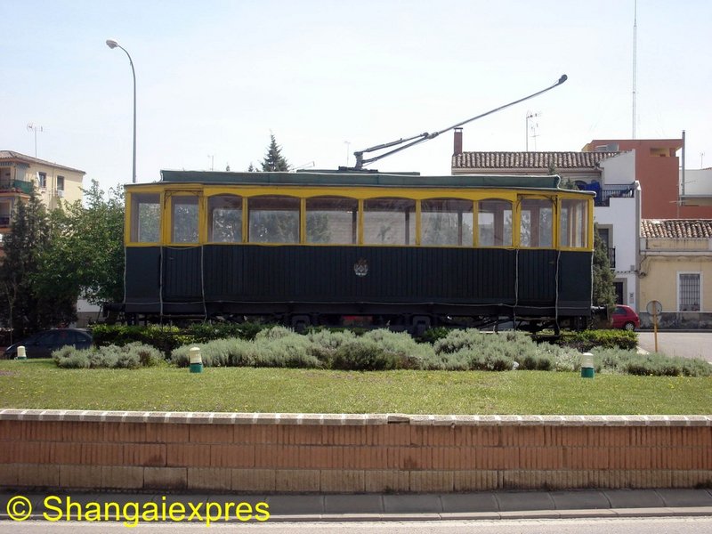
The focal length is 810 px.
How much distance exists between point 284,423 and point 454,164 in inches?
1588

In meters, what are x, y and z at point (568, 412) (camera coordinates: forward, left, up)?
(9.31, -2.44, -1.67)

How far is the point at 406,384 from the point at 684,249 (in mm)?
33105

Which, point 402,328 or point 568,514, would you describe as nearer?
point 568,514

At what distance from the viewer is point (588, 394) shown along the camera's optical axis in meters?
10.4

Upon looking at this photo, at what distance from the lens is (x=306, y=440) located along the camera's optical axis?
332 inches

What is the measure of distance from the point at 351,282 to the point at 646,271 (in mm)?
27633

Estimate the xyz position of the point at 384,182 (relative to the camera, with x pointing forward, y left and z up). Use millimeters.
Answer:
(17016, -589, 1785)

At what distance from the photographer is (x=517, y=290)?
17.2 m

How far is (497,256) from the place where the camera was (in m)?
17.1

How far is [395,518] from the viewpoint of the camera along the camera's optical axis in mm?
7840

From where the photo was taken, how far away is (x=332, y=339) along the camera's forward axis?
46.0 feet

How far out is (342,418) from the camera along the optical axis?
8461mm

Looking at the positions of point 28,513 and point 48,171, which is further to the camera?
point 48,171

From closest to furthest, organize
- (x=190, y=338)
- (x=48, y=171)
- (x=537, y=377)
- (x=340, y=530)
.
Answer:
(x=340, y=530) → (x=537, y=377) → (x=190, y=338) → (x=48, y=171)

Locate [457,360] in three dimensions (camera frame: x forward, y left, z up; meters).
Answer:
(13.21, -1.65, -1.52)

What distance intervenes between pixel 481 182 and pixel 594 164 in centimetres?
3294

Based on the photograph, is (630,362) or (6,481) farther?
(630,362)

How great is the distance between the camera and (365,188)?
16.9 meters

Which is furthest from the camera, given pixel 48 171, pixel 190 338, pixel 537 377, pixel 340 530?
pixel 48 171

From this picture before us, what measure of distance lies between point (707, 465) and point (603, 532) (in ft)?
6.18

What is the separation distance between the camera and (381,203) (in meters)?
17.1

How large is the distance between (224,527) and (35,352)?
1951 centimetres
